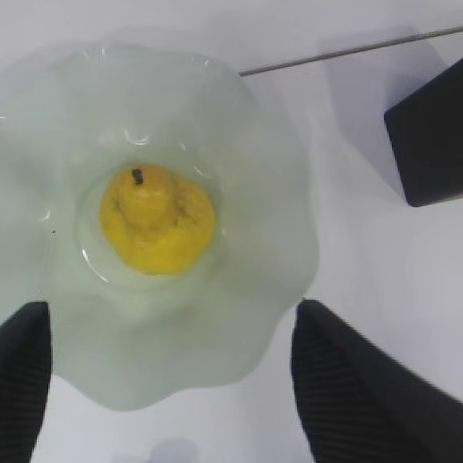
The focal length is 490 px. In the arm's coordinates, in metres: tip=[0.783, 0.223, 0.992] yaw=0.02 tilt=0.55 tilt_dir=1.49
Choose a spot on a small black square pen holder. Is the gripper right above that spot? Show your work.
Small black square pen holder: pixel (434, 128)
Where the gripper would land: (146, 308)
Gap right in the image ≈ 0.177 m
Gap up in the image ≈ 0.114 m
Image right, in the arm's axes = (cos(yaw), sin(yaw)) = (cos(0.02), sin(0.02)) = (1.000, 0.020)
Image up, in the arm's axes = (-sin(yaw), cos(yaw)) = (-0.020, 1.000)
Move = gap right * image right + gap up * image up = 0.177 * (1.000, 0.020) + 0.114 * (-0.020, 1.000) = (0.175, 0.118) m
Target = tip + move = (0.783, 0.223) + (0.175, 0.118) = (0.958, 0.341) m
Length of the move = sqrt(0.175^2 + 0.118^2) = 0.211 m
Lined up (within 0.02 m)? 0.211 >= 0.02, so no
